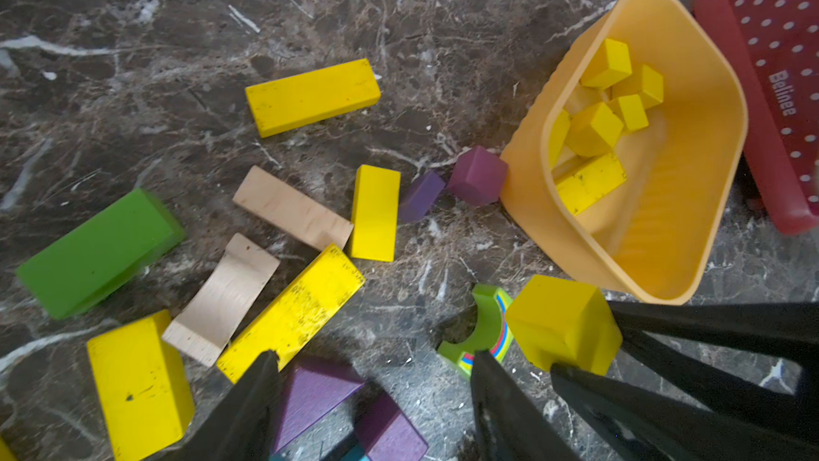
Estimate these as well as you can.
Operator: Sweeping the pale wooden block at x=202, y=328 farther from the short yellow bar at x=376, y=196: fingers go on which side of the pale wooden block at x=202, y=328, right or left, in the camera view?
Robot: right
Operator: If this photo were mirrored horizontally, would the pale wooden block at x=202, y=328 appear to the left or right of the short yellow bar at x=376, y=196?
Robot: right
